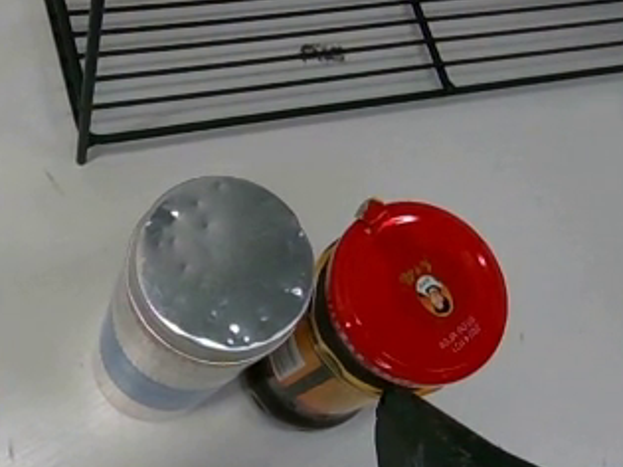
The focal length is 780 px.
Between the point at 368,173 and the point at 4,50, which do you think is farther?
the point at 368,173

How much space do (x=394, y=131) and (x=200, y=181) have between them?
234mm

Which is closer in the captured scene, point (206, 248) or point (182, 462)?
point (206, 248)

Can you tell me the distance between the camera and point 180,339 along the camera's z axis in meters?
0.227

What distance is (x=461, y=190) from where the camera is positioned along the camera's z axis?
45.8 cm

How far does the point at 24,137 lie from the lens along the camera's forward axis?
38.2 centimetres

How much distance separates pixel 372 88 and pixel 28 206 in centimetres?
20.7

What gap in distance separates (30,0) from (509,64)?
283 mm

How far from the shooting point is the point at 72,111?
39.6cm

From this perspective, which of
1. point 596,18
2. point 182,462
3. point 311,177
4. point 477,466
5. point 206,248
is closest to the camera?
point 477,466

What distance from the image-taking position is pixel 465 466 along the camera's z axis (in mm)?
102

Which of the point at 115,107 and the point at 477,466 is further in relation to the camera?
the point at 115,107

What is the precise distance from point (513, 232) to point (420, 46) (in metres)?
0.123

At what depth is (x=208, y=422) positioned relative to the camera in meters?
0.361

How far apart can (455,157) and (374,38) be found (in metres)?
0.085

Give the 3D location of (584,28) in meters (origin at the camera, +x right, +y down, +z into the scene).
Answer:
(0.171, -0.128, 0.534)

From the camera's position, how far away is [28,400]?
33.7 cm

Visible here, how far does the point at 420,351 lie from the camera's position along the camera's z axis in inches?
10.34

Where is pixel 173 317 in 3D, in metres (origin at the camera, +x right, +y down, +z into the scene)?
(-0.041, 0.025, 0.225)

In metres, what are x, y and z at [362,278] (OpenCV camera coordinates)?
(0.017, 0.015, 0.266)

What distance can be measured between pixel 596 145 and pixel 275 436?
275mm

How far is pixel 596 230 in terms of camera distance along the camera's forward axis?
48.0 cm

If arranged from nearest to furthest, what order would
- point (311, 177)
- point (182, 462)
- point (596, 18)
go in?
1. point (182, 462)
2. point (311, 177)
3. point (596, 18)
